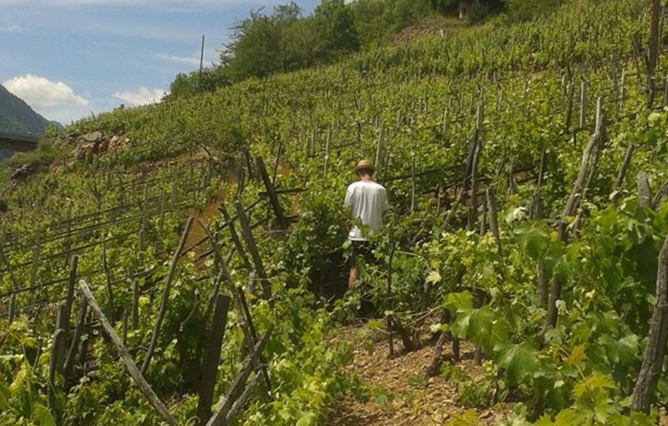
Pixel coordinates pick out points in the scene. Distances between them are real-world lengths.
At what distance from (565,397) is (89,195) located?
23306 mm

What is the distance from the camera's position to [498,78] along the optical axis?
2268cm

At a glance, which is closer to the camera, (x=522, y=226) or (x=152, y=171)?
(x=522, y=226)

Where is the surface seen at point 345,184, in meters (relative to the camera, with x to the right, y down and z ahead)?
(0.13, -0.33, 7.61)

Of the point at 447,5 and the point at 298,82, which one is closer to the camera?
the point at 298,82

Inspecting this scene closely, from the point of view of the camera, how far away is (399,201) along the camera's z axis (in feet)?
25.6

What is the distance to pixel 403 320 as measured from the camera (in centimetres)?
501

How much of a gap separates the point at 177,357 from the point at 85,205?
17.9m

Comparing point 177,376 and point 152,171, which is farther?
point 152,171

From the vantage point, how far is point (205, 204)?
1537cm

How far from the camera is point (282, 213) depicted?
23.5 feet

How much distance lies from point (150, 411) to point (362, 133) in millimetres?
11210

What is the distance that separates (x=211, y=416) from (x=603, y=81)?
1294cm

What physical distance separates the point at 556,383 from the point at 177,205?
1262 cm

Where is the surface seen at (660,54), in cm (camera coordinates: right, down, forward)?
(773, -375, 1554)

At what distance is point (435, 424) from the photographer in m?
3.43

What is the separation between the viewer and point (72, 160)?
32749mm

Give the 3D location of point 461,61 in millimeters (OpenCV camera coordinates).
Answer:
(5571, -6652, 28652)

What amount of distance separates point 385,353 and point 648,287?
311 cm

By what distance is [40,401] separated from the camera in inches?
125

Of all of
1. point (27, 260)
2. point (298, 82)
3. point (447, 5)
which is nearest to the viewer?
point (27, 260)

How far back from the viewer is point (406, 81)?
28.8m

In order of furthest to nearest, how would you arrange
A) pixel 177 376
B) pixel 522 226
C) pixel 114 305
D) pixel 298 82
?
pixel 298 82 → pixel 114 305 → pixel 177 376 → pixel 522 226
